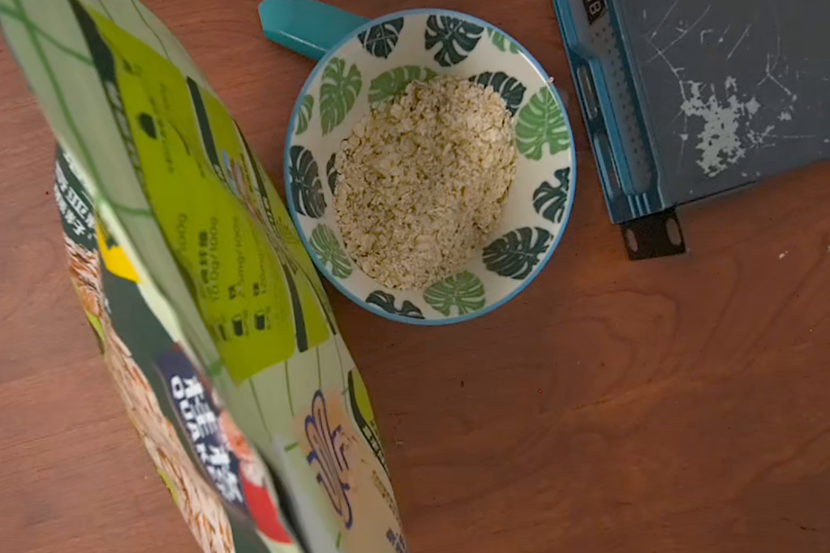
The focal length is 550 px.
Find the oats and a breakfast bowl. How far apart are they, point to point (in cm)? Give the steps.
Oats: pixel (421, 177), depth: about 27.0 cm
Breakfast bowl: pixel (539, 124), depth: about 24.6 cm
Gap across the image: about 5.3 cm
Depth gap = 27.0 - 24.6 = 2.4 cm
Total distance = sqrt(gap across the image^2 + depth gap^2) = sqrt(5.3^2 + 2.4^2) = 5.8 cm
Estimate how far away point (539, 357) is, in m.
0.287
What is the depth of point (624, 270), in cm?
29.0
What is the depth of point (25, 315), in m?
0.273
